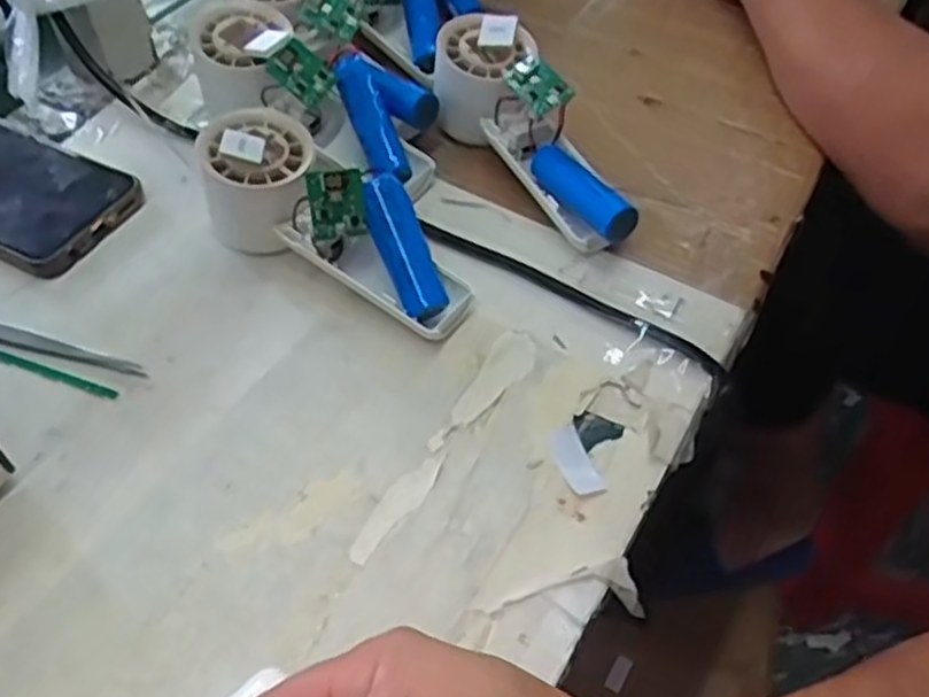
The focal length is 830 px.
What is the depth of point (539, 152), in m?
0.441
